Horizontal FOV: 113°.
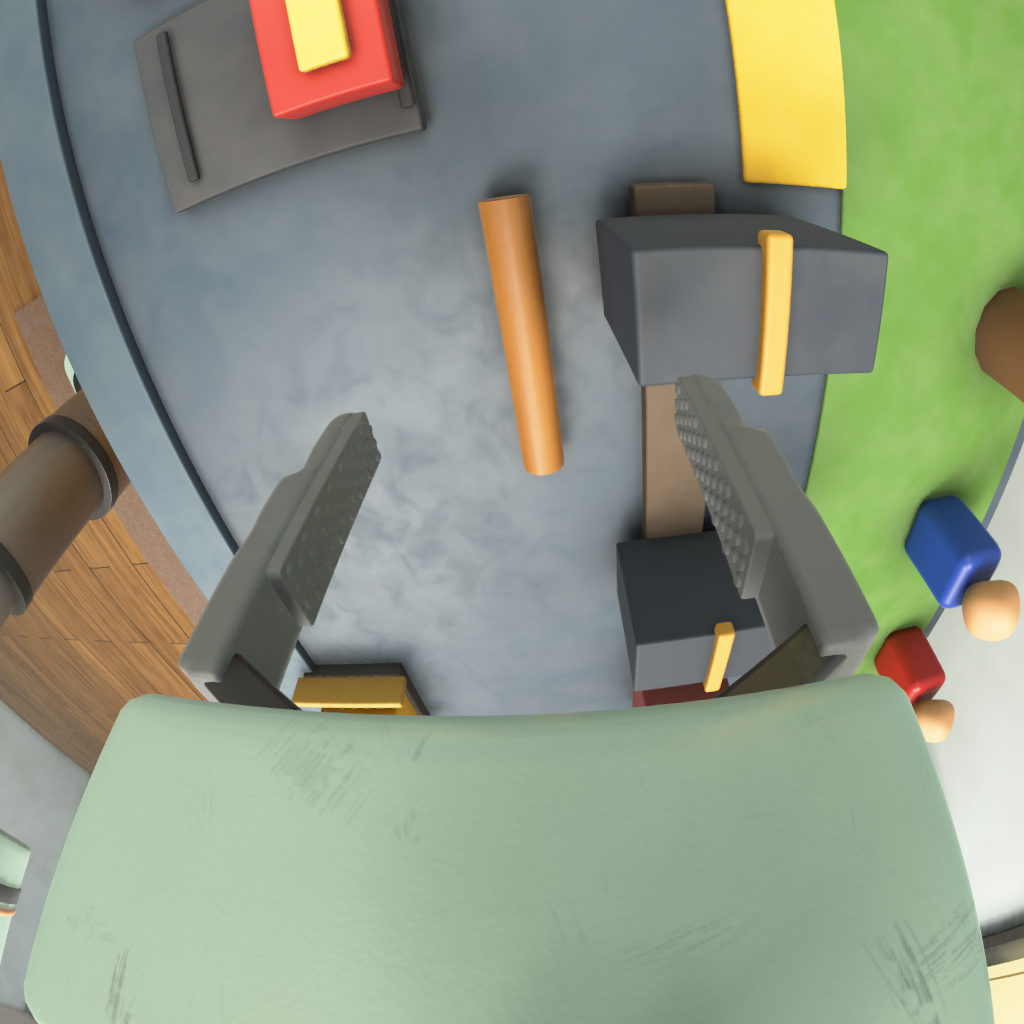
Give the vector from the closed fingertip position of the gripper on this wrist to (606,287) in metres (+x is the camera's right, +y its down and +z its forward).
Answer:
(0.040, -0.075, 0.082)

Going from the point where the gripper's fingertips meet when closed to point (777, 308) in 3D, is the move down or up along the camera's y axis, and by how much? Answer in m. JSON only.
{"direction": "up", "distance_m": 0.044}

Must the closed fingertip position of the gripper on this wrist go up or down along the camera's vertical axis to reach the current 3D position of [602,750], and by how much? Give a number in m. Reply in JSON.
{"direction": "down", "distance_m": 0.044}

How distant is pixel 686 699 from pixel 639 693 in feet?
0.15

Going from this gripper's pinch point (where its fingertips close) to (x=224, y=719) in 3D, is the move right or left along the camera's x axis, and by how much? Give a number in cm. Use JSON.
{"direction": "left", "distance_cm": 3.2}

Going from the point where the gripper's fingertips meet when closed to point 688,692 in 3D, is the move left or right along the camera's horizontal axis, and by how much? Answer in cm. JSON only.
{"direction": "right", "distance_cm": 13.4}

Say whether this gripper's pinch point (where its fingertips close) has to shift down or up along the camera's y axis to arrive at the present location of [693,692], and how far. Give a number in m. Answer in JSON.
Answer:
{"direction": "down", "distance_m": 0.164}

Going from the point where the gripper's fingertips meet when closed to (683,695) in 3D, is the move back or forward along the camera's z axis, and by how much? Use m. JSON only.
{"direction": "forward", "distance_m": 0.235}

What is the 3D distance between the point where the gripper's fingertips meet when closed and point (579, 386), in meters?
0.16

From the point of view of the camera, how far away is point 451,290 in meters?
0.25

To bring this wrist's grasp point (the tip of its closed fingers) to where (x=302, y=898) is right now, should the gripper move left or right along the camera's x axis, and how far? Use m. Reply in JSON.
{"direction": "left", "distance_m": 0.019}

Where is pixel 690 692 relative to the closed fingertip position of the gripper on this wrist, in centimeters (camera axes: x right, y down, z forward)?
(13.5, 16.4, 23.6)

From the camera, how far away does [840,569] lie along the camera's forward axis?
66 millimetres

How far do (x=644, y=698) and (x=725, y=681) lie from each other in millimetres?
67

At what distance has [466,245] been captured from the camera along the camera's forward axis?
234 millimetres

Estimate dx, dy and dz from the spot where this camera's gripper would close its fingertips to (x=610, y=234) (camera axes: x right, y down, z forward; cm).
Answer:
(3.6, -8.2, 4.6)

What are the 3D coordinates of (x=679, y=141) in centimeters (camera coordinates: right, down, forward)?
(8.0, -17.8, 19.6)

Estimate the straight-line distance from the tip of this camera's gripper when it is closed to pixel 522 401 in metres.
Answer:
0.14

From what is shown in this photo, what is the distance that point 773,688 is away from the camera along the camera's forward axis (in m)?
0.06
